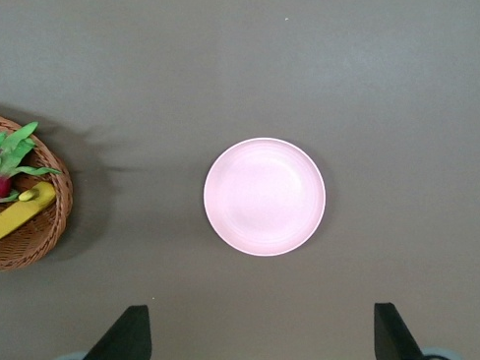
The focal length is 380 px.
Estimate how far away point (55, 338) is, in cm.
69.0
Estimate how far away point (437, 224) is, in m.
0.645
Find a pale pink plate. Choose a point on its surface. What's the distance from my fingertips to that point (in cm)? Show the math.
Where the fingertips would meet: pixel (262, 311), depth ~ 16.4 cm
Pale pink plate: pixel (265, 197), depth ~ 63.3 cm
Forward = object depth - fingertip depth = 63.3 - 16.4 = 46.9 cm
Right of the fingertips ~ -2.6 cm
Down from the fingertips ~ -1.9 cm
Straight-line distance = sqrt(forward**2 + right**2 + down**2) = sqrt(46.9**2 + (-2.6)**2 + (-1.9)**2) = 47.0 cm
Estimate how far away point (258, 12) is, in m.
0.593
